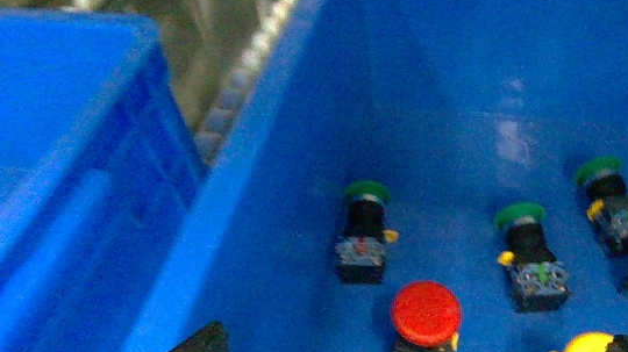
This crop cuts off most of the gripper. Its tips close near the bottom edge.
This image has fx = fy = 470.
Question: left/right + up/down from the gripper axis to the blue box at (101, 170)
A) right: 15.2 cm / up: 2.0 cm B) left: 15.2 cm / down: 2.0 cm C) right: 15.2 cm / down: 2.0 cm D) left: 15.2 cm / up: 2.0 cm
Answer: B)

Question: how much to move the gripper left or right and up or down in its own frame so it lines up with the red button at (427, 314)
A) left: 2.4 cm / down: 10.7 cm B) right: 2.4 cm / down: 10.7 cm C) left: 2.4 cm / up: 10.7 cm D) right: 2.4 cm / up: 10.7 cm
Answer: B)

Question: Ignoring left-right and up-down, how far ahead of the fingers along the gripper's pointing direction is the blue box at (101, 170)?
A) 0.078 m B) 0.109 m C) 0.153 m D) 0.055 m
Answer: C)

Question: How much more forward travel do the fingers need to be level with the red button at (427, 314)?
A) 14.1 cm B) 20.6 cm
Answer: A)

